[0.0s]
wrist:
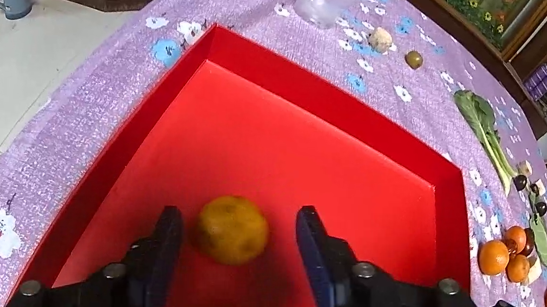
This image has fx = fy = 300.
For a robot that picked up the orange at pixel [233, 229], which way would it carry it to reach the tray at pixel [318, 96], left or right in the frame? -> right
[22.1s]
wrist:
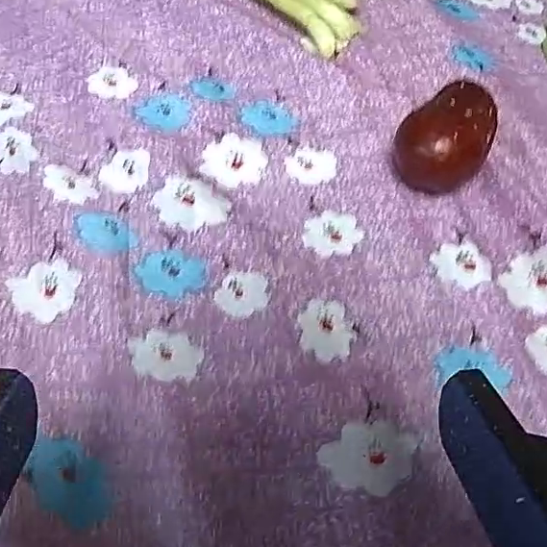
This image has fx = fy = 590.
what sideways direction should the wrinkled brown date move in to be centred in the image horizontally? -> left
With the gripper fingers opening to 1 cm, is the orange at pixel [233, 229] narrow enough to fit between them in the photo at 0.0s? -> nope
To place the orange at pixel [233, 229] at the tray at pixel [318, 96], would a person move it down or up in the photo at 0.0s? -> up
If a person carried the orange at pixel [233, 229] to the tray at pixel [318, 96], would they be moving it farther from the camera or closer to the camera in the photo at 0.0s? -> farther
